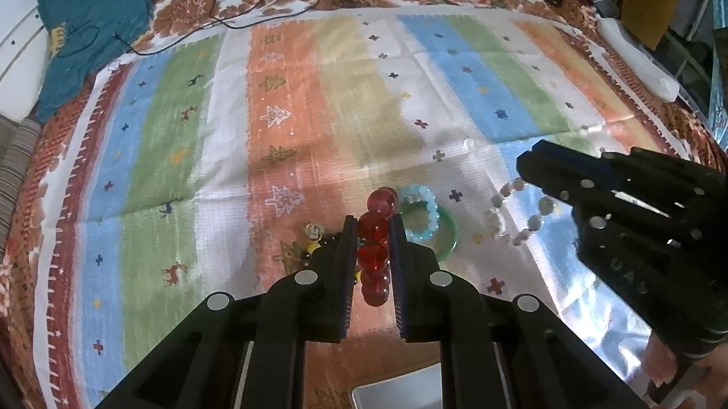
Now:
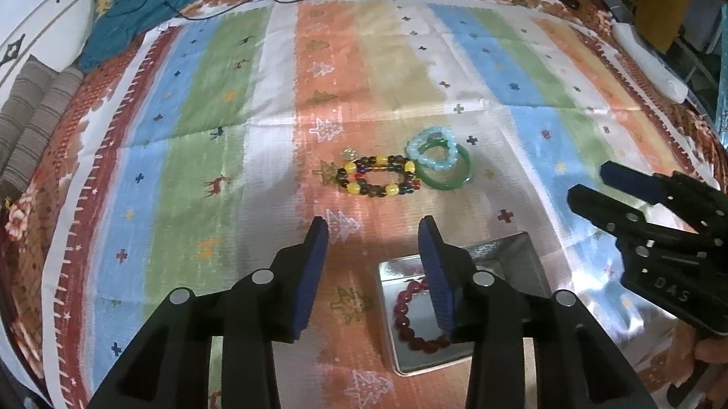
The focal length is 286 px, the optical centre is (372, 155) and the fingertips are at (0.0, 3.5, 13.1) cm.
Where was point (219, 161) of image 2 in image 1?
[173, 247]
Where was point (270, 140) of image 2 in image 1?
[223, 218]
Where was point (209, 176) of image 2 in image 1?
[165, 264]
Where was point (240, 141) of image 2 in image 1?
[191, 222]
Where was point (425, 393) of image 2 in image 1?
out of view
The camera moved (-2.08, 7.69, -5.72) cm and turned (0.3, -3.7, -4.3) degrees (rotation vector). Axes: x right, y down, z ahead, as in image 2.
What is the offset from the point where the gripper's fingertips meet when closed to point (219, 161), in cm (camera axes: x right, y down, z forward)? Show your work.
In image 1: (173, 247)
Lens distortion: too large to triangulate
Depth: about 31.5 cm
Right of the camera: about -18.8 cm
Down from the camera: about 0.8 cm
Offset = (right, down, depth) - fingertips = (-18.8, 0.8, 31.5) - (0.0, 3.5, 13.1) = (-18.8, -2.7, 18.4) cm
Is that point where the fingertips would close? no
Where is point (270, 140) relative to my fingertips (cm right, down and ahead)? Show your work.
In image 1: (223, 218)
Lens distortion: too large to triangulate
Depth: about 34.1 cm
Right of the camera: about -12.7 cm
Down from the camera: about -1.9 cm
Offset = (right, down, depth) - fingertips = (-12.7, -1.9, 34.1) - (0.0, 3.5, 13.1) = (-12.7, -5.4, 21.0) cm
Is that point where the fingertips would close? no
